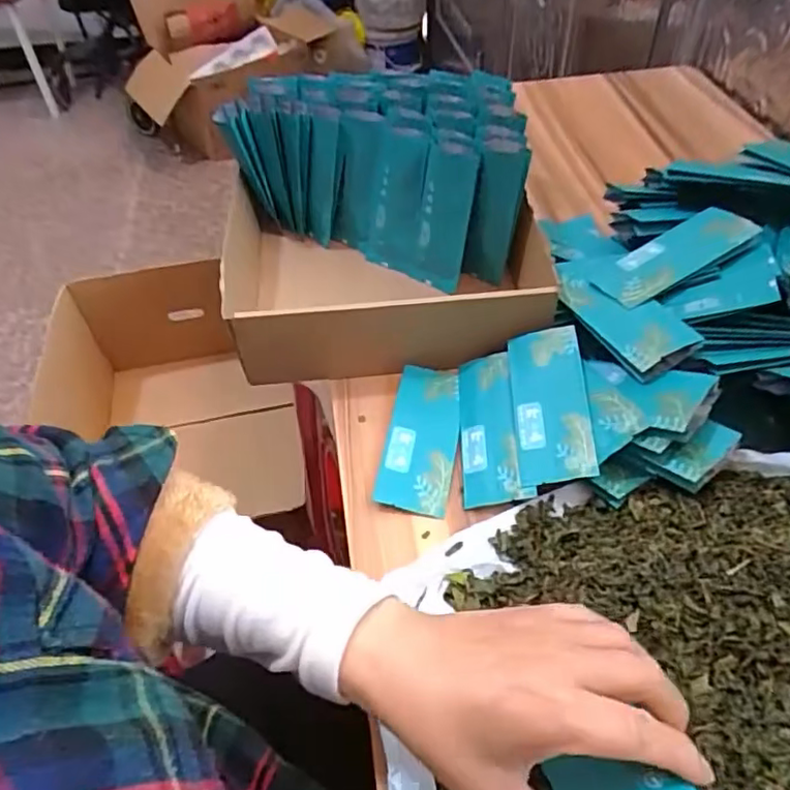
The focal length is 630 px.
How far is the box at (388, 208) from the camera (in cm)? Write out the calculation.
Edges: (219, 262), (552, 262)
Actual size ≈ 31.6 cm
Size in pixels = 552 - 219 = 333 px
Depth = focal length * actual size / size in pixels = 630 * 31.6 / 333 = 59.8 cm
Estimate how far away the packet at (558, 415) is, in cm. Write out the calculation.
Edges: (537, 332), (559, 483)
Actual size ≈ 11.7 cm
Size in pixels = sqrt((559 - 537)^2 + (483 - 332)^2) = 153 px
Depth = focal length * actual size / size in pixels = 630 * 11.7 / 153 = 48.2 cm
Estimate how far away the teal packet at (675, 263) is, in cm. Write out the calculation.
Edges: (602, 292), (748, 220)
Actual size ≈ 13.6 cm
Size in pixels = sqrt((748 - 602)^2 + (292 - 220)^2) = 163 px
Depth = focal length * actual size / size in pixels = 630 * 13.6 / 163 = 52.6 cm
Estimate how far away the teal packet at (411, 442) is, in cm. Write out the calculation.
Edges: (432, 369), (406, 511)
Actual size ≈ 11.6 cm
Size in pixels = sqrt((432 - 406)^2 + (511 - 369)^2) = 144 px
Depth = focal length * actual size / size in pixels = 630 * 11.6 / 144 = 50.8 cm
